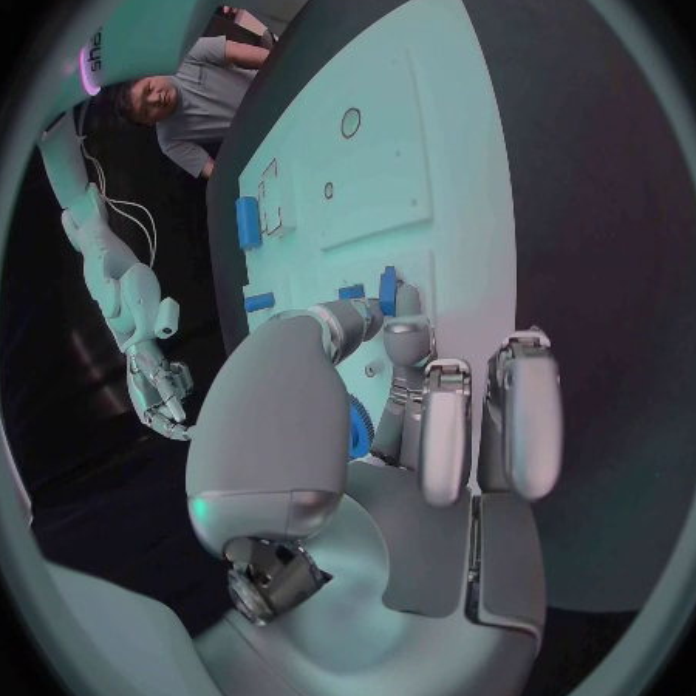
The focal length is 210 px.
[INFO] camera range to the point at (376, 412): 19.0 centimeters.
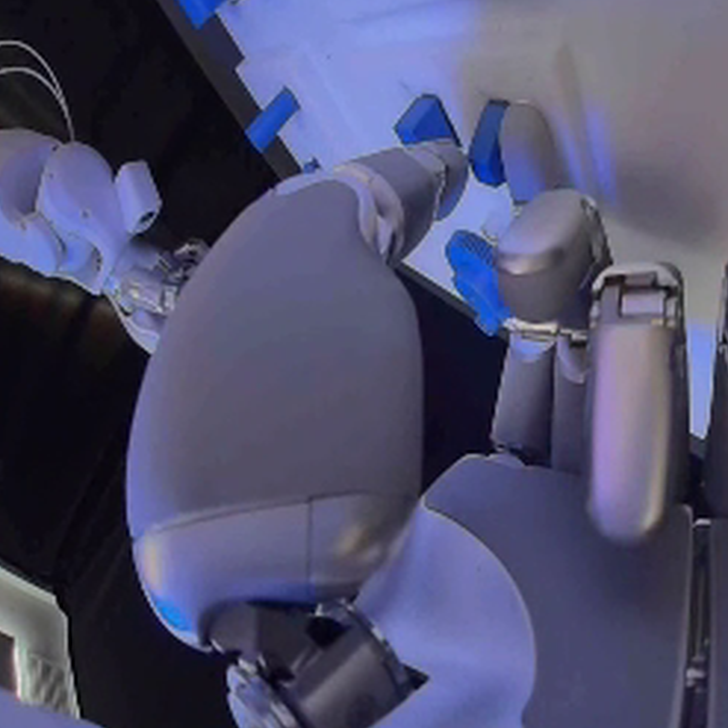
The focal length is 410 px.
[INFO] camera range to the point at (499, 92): 10.6 centimeters.
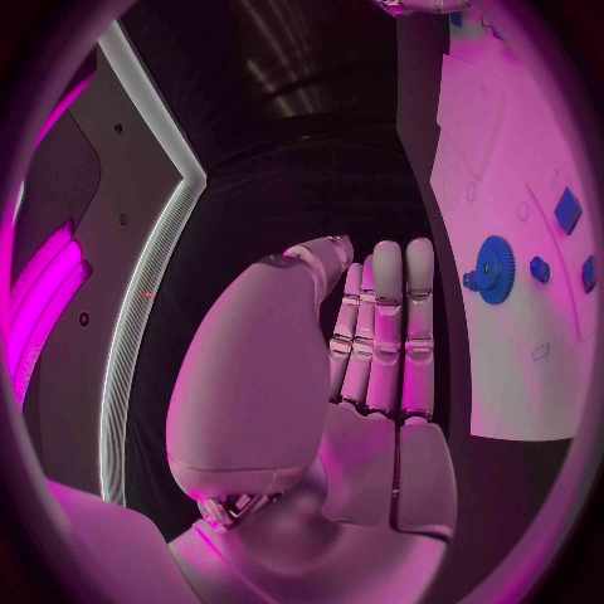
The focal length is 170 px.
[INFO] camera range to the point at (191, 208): 127.7 centimeters.
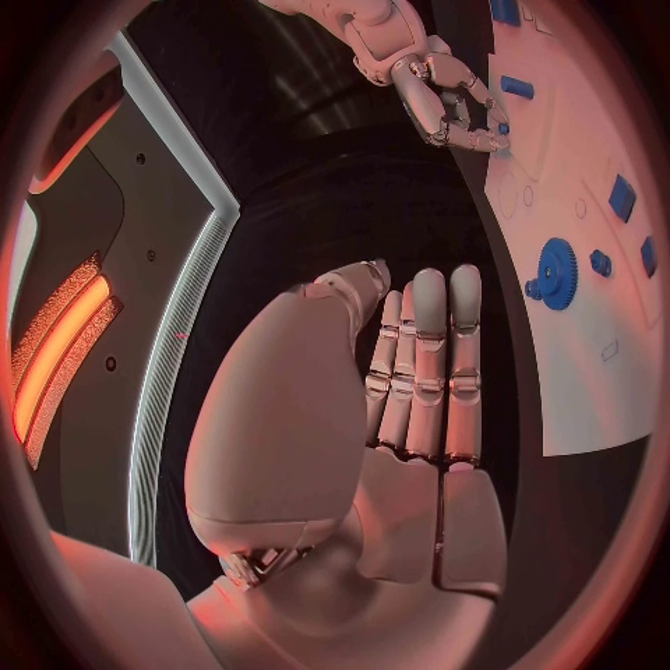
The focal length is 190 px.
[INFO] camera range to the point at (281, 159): 121.8 centimeters.
